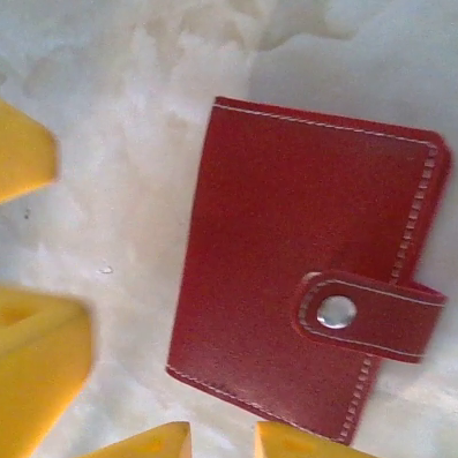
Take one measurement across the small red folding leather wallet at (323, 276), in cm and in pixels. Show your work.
Actual size ≈ 8.4 cm
Opposite edges: (187, 254), (441, 295)
Apparent size = √((441 - 187)² + (295 - 254)²) = 257 px
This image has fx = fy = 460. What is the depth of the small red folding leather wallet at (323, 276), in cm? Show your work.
Distance from the camera = focal length × actual size / apparent size = 460 × 8.4 / 257 = 15.0 cm
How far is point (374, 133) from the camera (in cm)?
12.9
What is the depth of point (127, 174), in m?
0.191
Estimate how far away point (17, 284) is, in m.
0.243
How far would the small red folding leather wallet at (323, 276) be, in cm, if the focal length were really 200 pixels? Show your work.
Distance from the camera = focal length × actual size / apparent size = 200 × 8.4 / 257 = 6.5 cm
